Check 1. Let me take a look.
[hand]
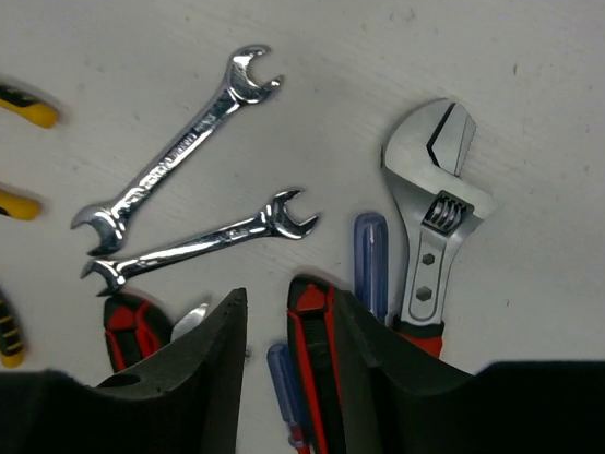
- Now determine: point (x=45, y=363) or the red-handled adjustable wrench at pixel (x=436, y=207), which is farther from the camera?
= point (x=45, y=363)
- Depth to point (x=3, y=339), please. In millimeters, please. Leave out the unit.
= 260
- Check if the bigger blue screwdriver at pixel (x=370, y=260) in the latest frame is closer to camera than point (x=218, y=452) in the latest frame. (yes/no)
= no
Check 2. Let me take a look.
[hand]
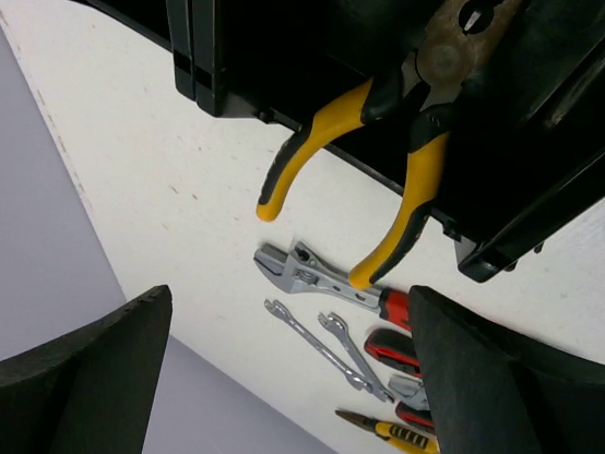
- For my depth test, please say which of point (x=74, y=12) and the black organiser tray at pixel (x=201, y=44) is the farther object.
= point (x=74, y=12)
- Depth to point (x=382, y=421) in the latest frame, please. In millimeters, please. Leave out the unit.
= 532
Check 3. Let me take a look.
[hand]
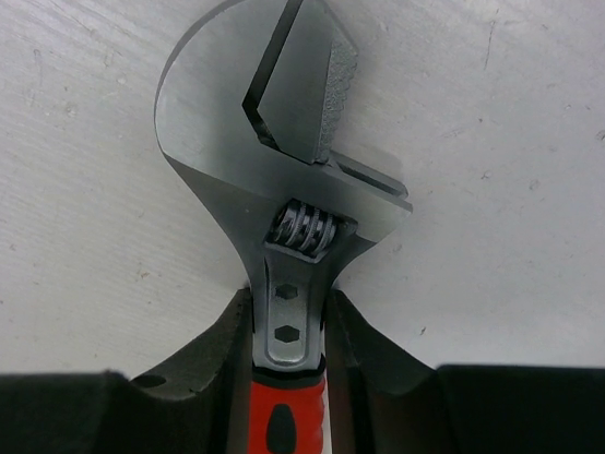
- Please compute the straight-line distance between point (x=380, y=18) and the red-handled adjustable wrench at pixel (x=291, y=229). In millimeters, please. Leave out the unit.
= 55
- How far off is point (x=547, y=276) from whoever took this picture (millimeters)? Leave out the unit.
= 141
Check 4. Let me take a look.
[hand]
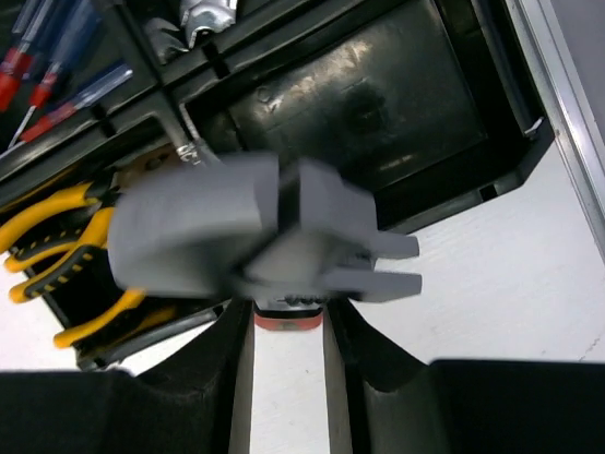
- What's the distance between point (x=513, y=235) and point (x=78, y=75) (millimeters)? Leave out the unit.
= 314
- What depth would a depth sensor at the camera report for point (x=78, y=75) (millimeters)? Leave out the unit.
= 281
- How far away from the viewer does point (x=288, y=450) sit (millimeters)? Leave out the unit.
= 364
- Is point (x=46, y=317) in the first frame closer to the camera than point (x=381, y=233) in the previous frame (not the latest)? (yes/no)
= no
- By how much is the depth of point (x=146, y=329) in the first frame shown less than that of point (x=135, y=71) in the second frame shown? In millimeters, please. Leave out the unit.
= 53
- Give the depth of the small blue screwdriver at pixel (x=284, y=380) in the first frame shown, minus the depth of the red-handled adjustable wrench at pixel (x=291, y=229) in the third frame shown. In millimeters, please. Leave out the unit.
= 145
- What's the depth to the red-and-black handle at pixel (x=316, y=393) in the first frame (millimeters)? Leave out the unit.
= 256
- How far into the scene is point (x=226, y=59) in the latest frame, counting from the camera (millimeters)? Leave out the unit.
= 204
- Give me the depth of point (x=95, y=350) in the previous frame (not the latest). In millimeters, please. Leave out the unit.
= 171
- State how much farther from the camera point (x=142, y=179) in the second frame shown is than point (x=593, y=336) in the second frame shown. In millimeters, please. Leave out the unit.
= 183
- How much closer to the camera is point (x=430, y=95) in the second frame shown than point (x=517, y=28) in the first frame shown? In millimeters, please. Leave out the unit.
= 66
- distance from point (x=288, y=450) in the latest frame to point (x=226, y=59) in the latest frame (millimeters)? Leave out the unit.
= 316
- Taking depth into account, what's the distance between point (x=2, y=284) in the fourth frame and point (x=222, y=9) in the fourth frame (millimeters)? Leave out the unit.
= 271
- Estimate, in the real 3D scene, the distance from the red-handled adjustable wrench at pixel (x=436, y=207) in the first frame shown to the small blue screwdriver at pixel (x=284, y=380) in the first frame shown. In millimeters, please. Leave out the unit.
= 136
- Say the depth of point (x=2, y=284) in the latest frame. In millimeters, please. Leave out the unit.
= 334
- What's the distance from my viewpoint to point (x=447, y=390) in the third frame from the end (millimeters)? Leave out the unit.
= 114
